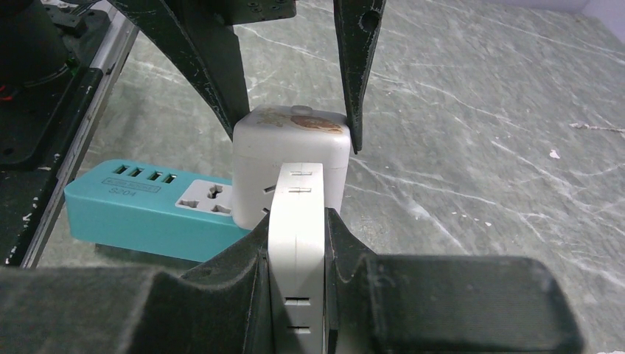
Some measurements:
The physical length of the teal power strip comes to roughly 10 cm.
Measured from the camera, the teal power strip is 18 cm away.
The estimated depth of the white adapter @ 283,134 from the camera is 15 cm.
